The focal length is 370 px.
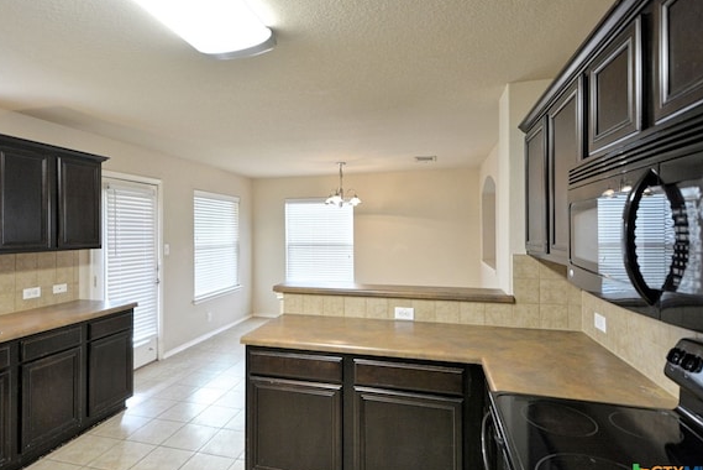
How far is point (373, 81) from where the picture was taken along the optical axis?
2.46 metres

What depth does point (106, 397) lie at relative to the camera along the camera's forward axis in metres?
3.04

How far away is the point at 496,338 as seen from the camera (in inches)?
90.3

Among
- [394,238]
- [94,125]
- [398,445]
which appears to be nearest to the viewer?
[398,445]

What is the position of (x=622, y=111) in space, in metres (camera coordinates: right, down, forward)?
(0.85, -0.39, 1.20)

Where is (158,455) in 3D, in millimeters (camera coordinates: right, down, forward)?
(-1385, 1582, 2610)

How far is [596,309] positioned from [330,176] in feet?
15.8

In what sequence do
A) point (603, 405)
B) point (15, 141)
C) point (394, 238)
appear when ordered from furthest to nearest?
point (394, 238) > point (15, 141) > point (603, 405)

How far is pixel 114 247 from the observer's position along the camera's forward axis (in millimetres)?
3842

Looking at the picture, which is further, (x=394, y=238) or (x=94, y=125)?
(x=394, y=238)

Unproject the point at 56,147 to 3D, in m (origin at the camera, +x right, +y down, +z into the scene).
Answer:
(-2.32, -0.68, 2.83)

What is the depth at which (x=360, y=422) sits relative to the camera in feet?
6.81

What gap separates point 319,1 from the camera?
1.58 m

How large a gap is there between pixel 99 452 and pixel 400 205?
4.89 m

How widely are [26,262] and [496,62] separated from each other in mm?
3821

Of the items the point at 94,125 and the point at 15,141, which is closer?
the point at 15,141

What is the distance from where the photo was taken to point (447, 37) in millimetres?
1919

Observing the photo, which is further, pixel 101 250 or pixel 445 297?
pixel 101 250

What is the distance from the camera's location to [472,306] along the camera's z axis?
2592 mm

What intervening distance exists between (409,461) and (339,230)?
4.70 metres

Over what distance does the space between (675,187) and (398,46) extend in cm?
151

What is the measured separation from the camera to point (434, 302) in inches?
104

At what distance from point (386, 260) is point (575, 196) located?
4.77m
